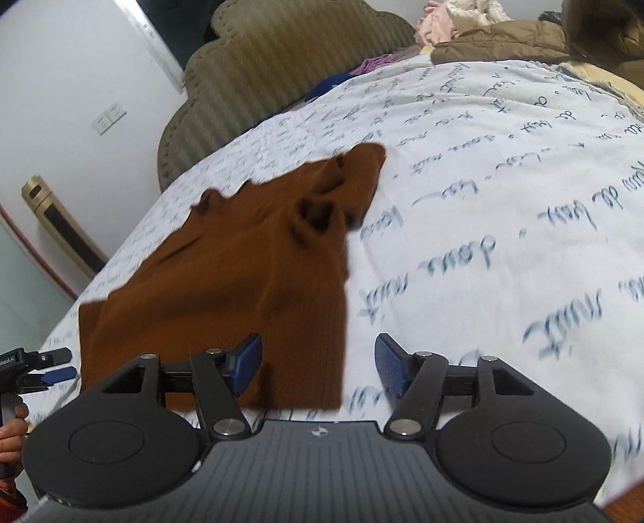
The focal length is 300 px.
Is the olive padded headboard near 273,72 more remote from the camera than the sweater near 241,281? yes
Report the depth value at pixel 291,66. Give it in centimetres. 139.2
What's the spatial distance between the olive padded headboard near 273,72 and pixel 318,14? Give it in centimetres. 54.6
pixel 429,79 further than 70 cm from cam no
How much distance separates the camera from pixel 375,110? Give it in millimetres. 441
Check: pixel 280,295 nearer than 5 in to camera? no
